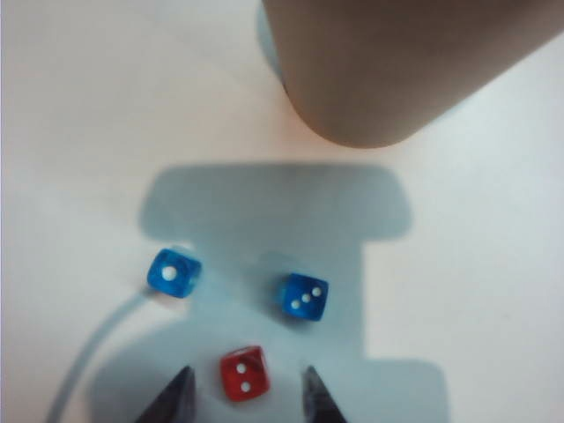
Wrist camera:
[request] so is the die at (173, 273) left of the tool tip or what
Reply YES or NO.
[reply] YES.
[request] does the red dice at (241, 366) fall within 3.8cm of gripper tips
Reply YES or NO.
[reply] YES.
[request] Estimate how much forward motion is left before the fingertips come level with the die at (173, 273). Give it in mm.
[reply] 25mm from the fingertips.
